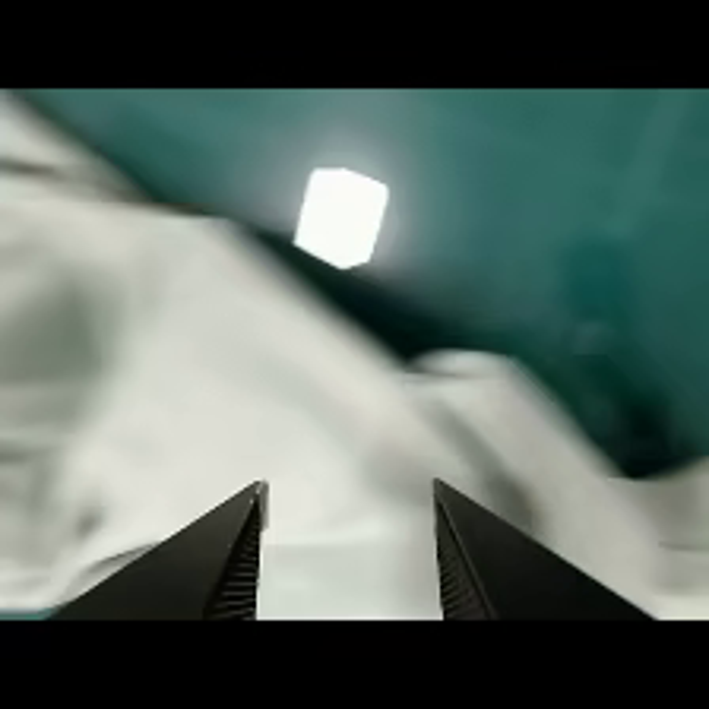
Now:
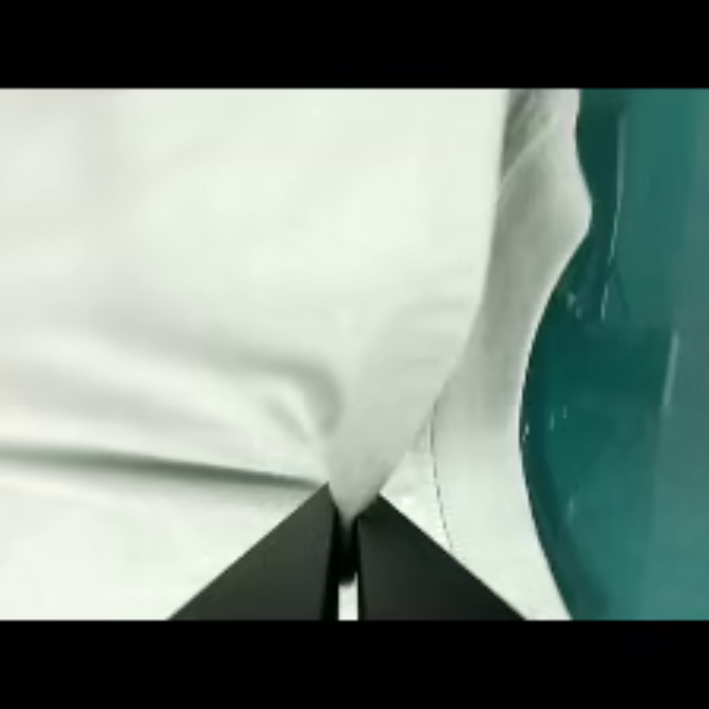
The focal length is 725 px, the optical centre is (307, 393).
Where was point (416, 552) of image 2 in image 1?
on the gripper
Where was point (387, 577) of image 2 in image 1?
on the gripper
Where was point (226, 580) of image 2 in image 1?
on the gripper
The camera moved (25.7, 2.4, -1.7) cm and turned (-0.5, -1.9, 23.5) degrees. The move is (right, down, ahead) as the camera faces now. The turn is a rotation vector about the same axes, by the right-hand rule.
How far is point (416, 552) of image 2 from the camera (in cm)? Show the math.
Same point in image 1: it moves with the camera, so can't triangulate
Depth by eye ≈ 12.7 cm
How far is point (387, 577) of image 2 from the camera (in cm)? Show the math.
Same point in image 1: it moves with the camera, so can't triangulate
Depth by eye ≈ 12.0 cm
